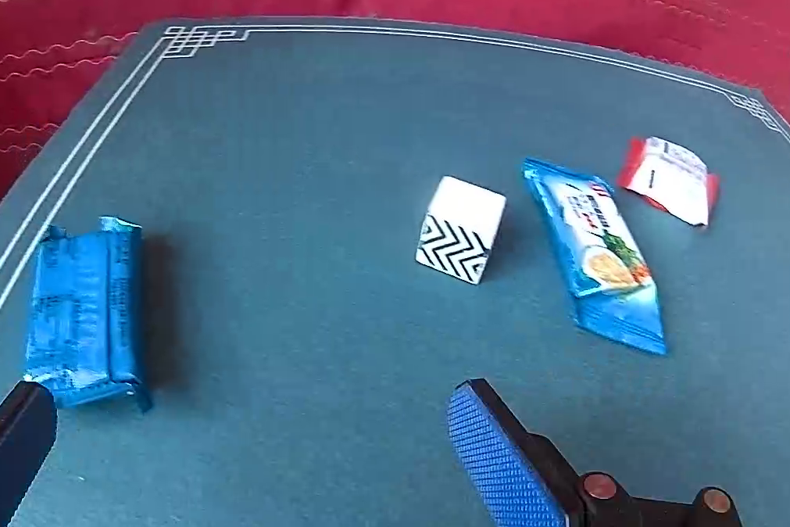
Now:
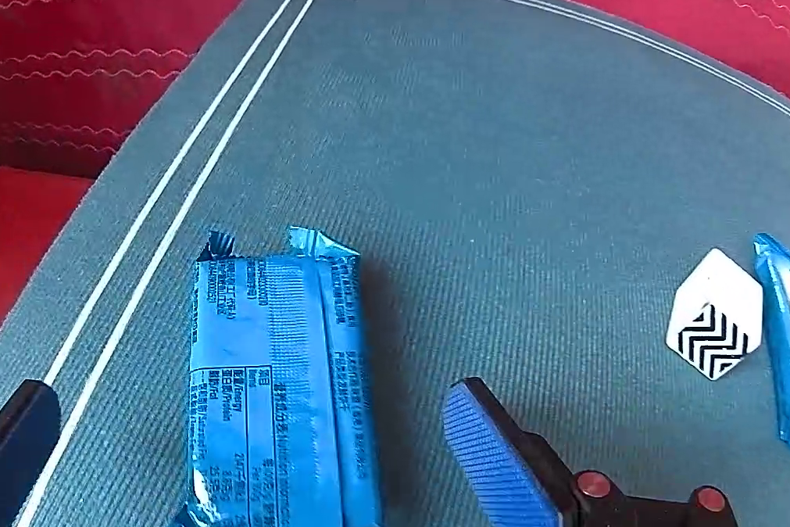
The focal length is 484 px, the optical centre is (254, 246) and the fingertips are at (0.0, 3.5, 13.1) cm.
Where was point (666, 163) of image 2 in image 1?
[459, 127]
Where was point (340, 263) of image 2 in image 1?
[125, 231]
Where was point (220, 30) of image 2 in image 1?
[87, 96]
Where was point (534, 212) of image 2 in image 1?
[312, 182]
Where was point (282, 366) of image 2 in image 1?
[80, 290]
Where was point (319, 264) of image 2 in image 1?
[111, 233]
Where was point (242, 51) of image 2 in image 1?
[99, 109]
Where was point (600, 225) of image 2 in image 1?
[370, 182]
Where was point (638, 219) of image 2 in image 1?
[408, 173]
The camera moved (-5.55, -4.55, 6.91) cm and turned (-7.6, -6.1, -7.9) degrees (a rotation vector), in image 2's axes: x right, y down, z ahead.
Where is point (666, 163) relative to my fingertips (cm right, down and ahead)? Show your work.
Match in image 1: (459, 127)
Lens distortion: too large to triangulate
Depth by eye ≈ 18.7 cm
Right of the camera ≈ 22.2 cm
Down from the camera ≈ -4.5 cm
Offset = (right, down, depth) - fingertips = (22.2, -4.5, 18.7) - (0.0, 3.5, 13.1) = (22.2, -8.0, 5.6) cm
Would closing now pinch that exact spot? no
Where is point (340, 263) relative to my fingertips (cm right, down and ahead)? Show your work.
Match in image 1: (125, 231)
Lens distortion: small
Corrected for the turn = (125, 231) rotated by (7.6, 6.1, 7.9) degrees = (185, 153)
Shift in x = 185 - 340 = -155 px
Pixels from centre = 185 - 254 = -69 px
Depth = (focal length · move right - pixels from centre · move ahead) / shift = (484 · (-5.55) - (-69) · 6.91) / (-155) = (-2686.2 - (-476.79)) / (-155) = -2209.41 / (-155) = 14.3 cm
Right of the camera = (x - centre x) · depth / focal length = (340 - 254) · 14.3 / 484 = 2.5 cm
Down from the camera = (y - centre y) · depth / focal length = (263 - 246) · 14.3 / 484 = 0.5 cm
Offset = (right, down, depth) - fingertips = (2.5, 0.5, 14.3) - (0.0, 3.5, 13.1) = (2.5, -3.0, 1.2) cm
Would closing now pinch that exact spot? no
